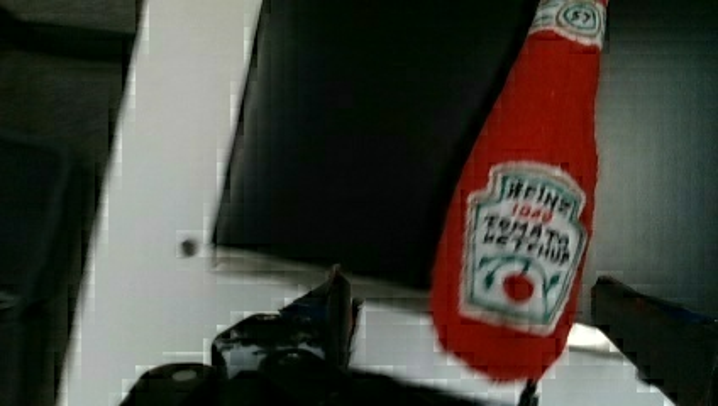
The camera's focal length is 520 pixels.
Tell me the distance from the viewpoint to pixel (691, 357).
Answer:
121 mm
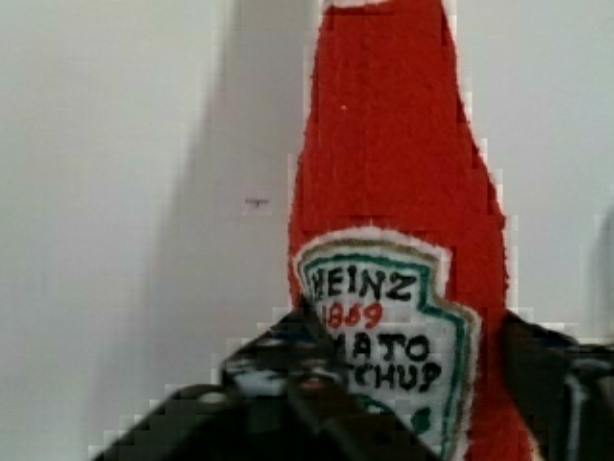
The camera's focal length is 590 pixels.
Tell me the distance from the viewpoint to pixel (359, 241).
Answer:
148 mm
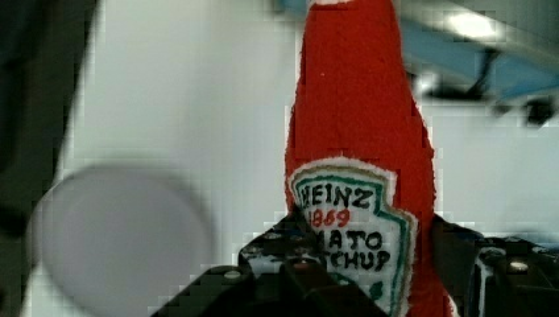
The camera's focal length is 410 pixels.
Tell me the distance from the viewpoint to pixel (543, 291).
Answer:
92 mm
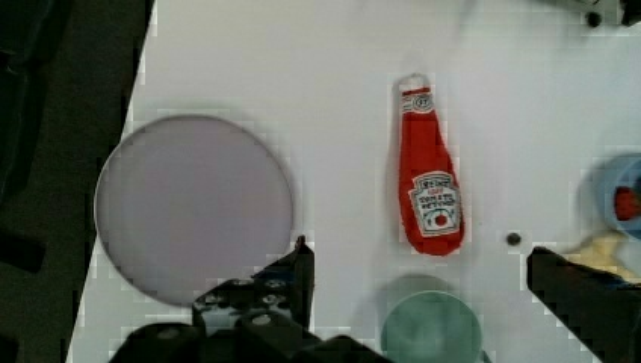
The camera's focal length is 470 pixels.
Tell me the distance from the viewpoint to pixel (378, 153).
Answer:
531 mm
